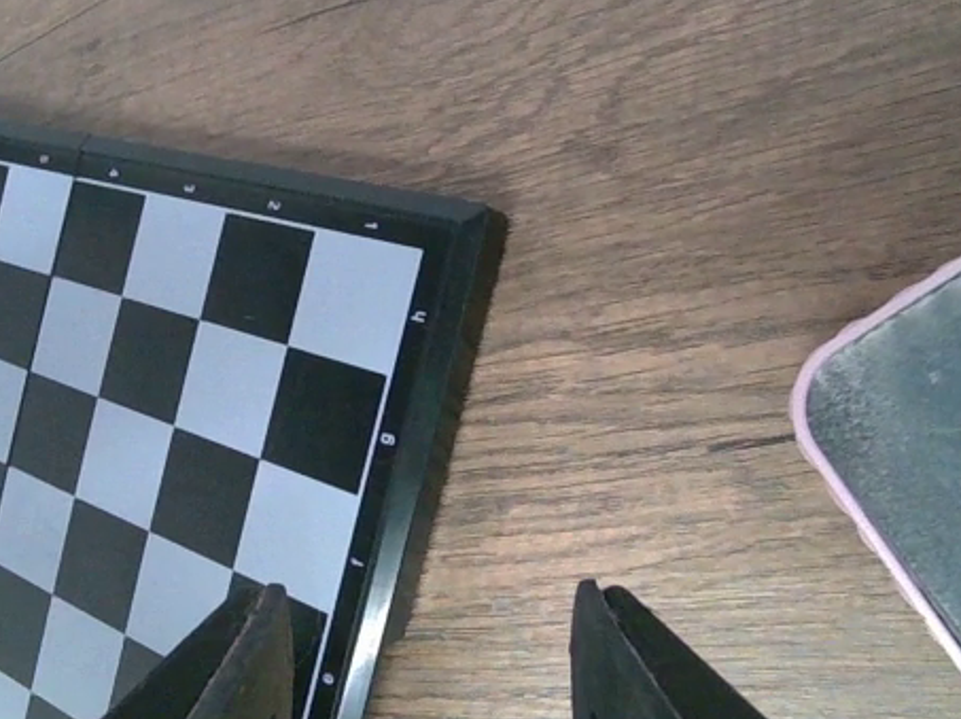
The board near (153, 382) right of the gripper? -> No.
How much farther forward along the approach axis is the board near (153, 382) than the fingertips? Measure in meters. Leave out the unit. -> 0.142
